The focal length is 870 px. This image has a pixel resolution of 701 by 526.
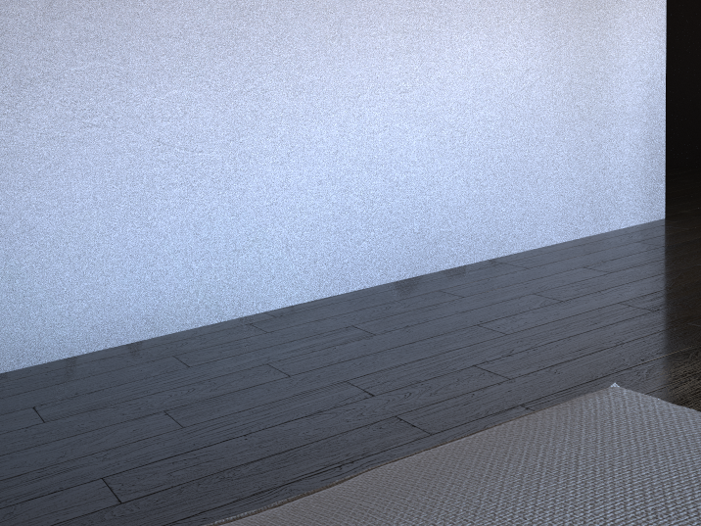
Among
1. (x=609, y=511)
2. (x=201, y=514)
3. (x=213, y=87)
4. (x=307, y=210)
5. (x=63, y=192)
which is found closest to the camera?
(x=609, y=511)

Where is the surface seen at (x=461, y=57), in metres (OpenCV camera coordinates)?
(0.44, -0.81, 3.48)

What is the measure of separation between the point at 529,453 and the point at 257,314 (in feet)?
7.33

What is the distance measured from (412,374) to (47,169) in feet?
4.31

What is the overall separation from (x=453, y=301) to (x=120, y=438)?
4.56 ft

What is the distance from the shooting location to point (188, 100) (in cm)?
293

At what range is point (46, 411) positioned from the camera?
234 cm

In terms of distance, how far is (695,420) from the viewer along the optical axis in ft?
3.54

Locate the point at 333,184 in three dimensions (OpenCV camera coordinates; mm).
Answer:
(-65, -291, 3257)

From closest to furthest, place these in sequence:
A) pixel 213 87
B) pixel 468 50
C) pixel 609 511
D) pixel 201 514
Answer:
pixel 609 511 < pixel 201 514 < pixel 213 87 < pixel 468 50

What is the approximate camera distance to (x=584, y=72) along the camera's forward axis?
3.83m

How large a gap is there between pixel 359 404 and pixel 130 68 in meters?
1.37

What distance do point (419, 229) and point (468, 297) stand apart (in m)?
0.47

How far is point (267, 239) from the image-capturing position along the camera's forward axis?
3.15 m

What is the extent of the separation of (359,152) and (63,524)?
77.0 inches

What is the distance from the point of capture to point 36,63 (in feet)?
8.73

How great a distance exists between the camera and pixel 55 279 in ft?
9.10

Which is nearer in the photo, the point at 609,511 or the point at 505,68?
the point at 609,511

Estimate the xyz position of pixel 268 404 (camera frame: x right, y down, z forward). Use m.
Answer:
(-0.21, 0.37, 2.25)

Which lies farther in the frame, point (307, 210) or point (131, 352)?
point (307, 210)

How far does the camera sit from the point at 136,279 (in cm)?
291

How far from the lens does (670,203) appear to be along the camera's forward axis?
4.63 metres

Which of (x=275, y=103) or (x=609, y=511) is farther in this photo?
(x=275, y=103)
